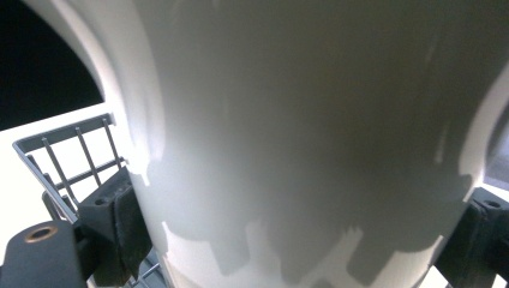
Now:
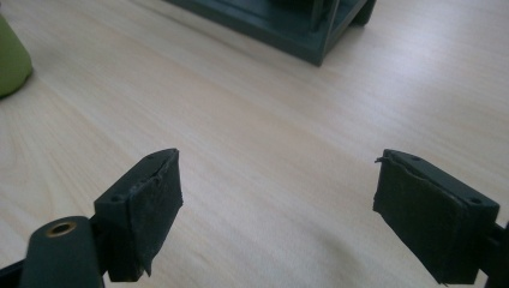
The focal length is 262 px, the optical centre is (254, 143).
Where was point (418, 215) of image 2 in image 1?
on the gripper
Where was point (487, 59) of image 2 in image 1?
out of view
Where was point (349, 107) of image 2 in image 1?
out of view
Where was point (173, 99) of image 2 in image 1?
out of view
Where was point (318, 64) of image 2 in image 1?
out of view
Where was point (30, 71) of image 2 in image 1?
out of view
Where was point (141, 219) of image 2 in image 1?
on the gripper
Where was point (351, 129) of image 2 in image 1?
out of view
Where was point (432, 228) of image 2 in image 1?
on the gripper
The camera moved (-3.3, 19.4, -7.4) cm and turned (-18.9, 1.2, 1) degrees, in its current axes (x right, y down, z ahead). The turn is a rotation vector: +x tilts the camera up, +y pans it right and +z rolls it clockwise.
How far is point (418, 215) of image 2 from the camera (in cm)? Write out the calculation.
Match in image 1: it moves with the camera, so can't triangulate
Depth by eye: about 7.6 cm
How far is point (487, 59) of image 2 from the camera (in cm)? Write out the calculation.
Match in image 1: out of view, so can't triangulate
Depth by eye: about 22.7 cm
